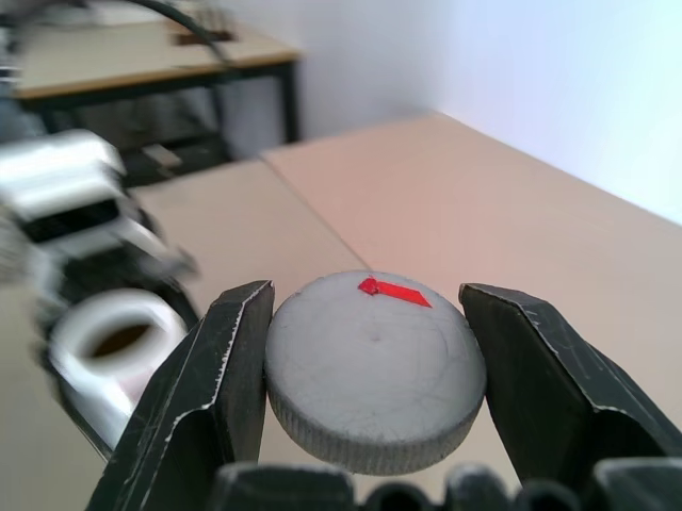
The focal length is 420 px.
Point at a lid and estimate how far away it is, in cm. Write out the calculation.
Pixel: (373, 367)
Edge pixels: (265, 373), (485, 373)
Apparent span = 485 - 265 = 220 px
True span ≈ 4.3 cm
Depth = focal length × true span / apparent span = 420 × 4.3 / 220 = 8.2 cm
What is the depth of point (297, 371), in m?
0.08
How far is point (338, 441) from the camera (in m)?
0.07
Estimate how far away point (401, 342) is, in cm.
8.7
